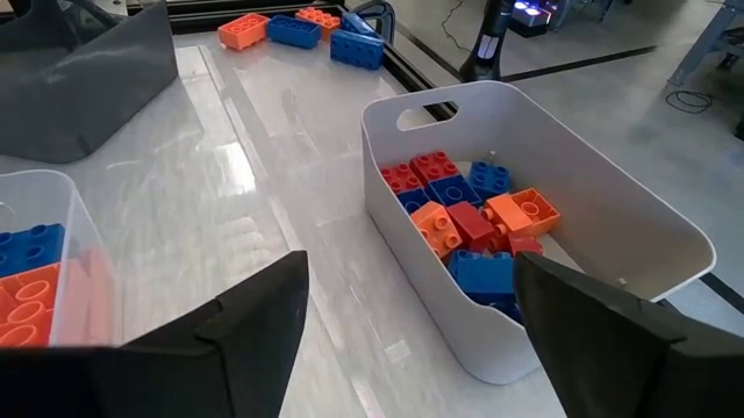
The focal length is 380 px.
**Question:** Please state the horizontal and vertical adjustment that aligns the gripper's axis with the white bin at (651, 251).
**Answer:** Go 16.2 cm right and 5.0 cm down.

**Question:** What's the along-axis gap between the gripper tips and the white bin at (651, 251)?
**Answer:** 11.1 cm more.

